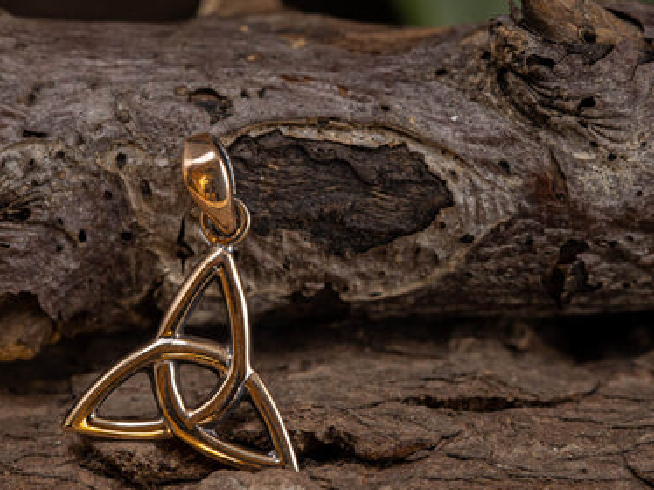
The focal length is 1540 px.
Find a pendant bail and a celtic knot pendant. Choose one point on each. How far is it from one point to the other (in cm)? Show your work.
Pendant bail: pixel (212, 184), depth ~ 13.6 cm
Celtic knot pendant: pixel (193, 349), depth ~ 13.9 cm
Difference across the image ~ 1.5 cm
Depth difference = 13.9 - 13.6 = 0.3 cm
Total distance = sqrt(difference across the image**2 + depth difference**2) = sqrt(1.5**2 + 0.3**2) = 1.5 cm
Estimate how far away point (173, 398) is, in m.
0.136
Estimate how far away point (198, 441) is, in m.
0.136
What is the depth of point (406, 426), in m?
0.138
